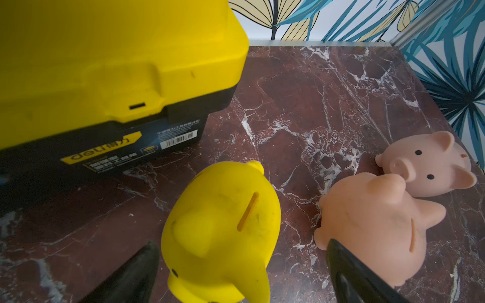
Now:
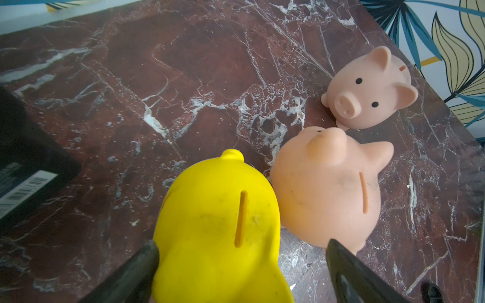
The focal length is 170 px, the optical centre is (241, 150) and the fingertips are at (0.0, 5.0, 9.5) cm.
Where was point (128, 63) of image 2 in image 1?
[241, 83]
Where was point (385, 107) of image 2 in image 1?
[441, 182]
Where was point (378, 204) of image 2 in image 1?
[423, 251]
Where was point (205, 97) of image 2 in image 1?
[284, 122]
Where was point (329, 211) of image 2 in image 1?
[377, 238]
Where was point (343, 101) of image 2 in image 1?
[399, 165]
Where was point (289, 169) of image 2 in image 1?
[347, 195]
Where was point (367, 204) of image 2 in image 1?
[414, 245]
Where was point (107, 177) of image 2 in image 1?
[211, 151]
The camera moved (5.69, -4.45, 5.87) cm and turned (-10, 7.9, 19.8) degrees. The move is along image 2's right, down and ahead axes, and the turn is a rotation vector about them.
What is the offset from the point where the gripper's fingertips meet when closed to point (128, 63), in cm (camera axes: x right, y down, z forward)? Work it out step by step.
Same point in image 1: (241, 83)
Lens distortion: small
Corrected for the turn = (241, 83) rotated by (10, -7.9, -19.8) degrees = (186, 53)
Parallax in x = 186 - 128 = 58 px
Pixels from centre = 186 - 241 = -55 px
Depth = (focal length * move right - pixels from centre * move ahead) / parallax = (170 * 5.69 - (-55) * 5.87) / 58 = (967.3 - (-322.85)) / 58 = 1290.15 / 58 = 22.2 cm
Right of the camera ~ -14.8 cm
Down from the camera ~ -10.7 cm
Offset = (right, down, depth) - fingertips = (-14.8, -10.7, 22.2) - (0.0, 5.0, 9.5) = (-14.8, -15.7, 12.7) cm
If I closed now, would that point be between the fingertips? no
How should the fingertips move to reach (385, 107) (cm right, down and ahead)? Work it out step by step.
Same point in image 1: (441, 182)
Lens distortion: small, but non-square pixels can throw off triangulation
Estimated depth ~ 23.1 cm
Right of the camera ~ 19.6 cm
Down from the camera ~ -5.6 cm
Offset = (right, down, depth) - fingertips = (19.6, -5.6, 23.1) - (0.0, 5.0, 9.5) = (19.6, -10.6, 13.6) cm
If I closed now, would that point be between the fingertips? no
